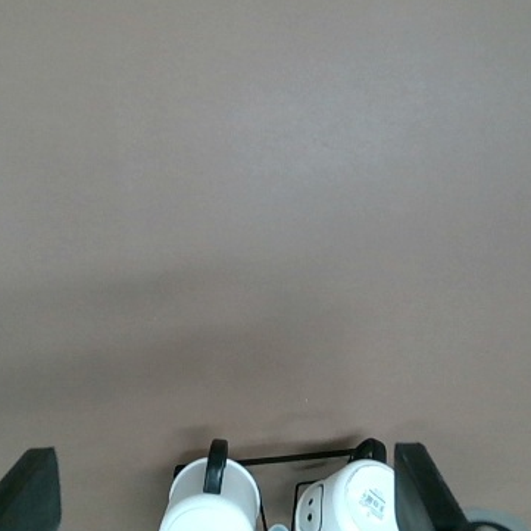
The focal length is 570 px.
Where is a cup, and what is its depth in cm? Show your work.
Pixel: (208, 525)
Edge pixels: (168, 503), (254, 527)
Size in the image = sqrt((254 - 168)^2 + (527 - 503)^2) = 89 px
Real size: about 8.6 cm
Distance = focal length * real size / size in the image = 570 * 8.6 / 89 = 55.1 cm
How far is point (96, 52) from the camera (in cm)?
59.4
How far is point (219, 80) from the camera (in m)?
0.601
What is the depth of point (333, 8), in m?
0.593
